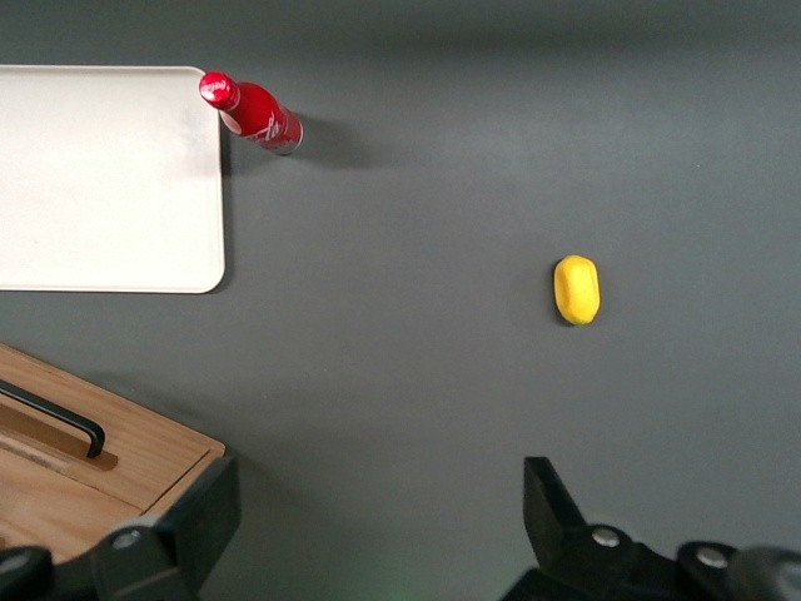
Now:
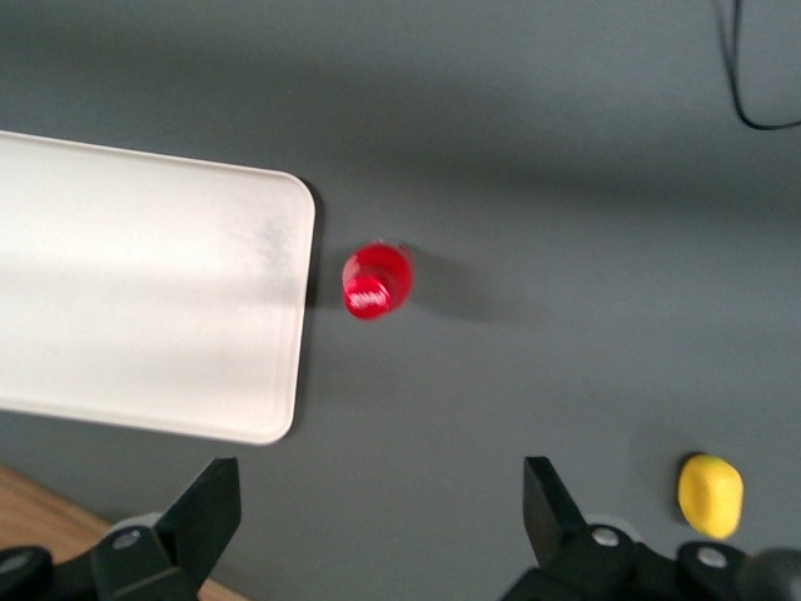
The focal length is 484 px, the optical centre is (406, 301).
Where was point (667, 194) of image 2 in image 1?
[495, 43]
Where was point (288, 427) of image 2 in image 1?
[221, 277]
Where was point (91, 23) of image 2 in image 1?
out of view
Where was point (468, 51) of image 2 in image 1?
out of view
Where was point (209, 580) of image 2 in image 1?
[177, 422]
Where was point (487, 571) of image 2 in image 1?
[406, 388]
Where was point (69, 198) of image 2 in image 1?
[32, 114]
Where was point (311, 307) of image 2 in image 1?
[227, 176]
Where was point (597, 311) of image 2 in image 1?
[456, 147]
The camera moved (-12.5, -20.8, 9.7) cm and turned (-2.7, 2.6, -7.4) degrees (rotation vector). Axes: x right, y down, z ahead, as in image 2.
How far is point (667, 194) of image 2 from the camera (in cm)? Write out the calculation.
Same point in image 1: (495, 43)
Lens distortion: small
With the camera's turn undone = (495, 43) rotated by (2.7, -2.6, 7.4) degrees = (509, 28)
Parallax in y = 28 − 194 = -166 px
Pixels from centre = 28 − 301 = -273 px
Depth = (focal length × move down − pixels from centre × move ahead) ÷ parallax = (484 × (-20.8) − (-273) × 9.7) ÷ (-166) = (-10067.2 − (-2648.1)) ÷ (-166) = -7419.1 ÷ (-166) = 44.7 cm
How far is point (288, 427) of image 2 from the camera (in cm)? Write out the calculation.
Same point in image 1: (221, 277)
Lens distortion: small
With the camera's turn undone = (221, 277) rotated by (2.7, -2.6, 7.4) degrees = (201, 228)
Parallax in y = 228 − 427 = -199 px
Pixels from centre = 228 − 301 = -73 px
Depth = (focal length × move down − pixels from centre × move ahead) ÷ parallax = (484 × (-20.8) − (-73) × 9.7) ÷ (-199) = (-10067.2 − (-708.1)) ÷ (-199) = -9359.1 ÷ (-199) = 47.0 cm
